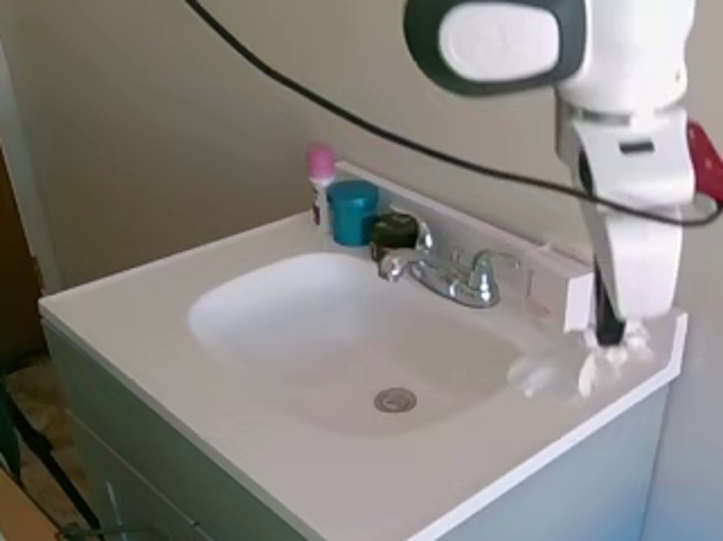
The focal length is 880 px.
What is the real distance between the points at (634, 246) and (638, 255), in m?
0.007
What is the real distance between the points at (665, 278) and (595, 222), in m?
0.085
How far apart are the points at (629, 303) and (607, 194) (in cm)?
7.6
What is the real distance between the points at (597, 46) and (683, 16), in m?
0.053
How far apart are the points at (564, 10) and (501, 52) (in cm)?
4.3
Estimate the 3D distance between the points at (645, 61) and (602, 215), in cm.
9.4
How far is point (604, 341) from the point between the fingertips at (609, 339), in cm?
1.0
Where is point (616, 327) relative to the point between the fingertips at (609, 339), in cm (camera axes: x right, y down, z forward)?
0.3, -0.8, -2.0
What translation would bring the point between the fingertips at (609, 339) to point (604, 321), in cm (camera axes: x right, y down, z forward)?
-0.7, -1.2, -2.8
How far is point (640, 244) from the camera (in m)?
0.560
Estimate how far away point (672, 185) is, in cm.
54.4
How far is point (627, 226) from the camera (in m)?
0.557
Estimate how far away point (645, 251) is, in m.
0.562
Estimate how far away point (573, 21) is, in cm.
51.0
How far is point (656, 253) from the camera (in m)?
0.564
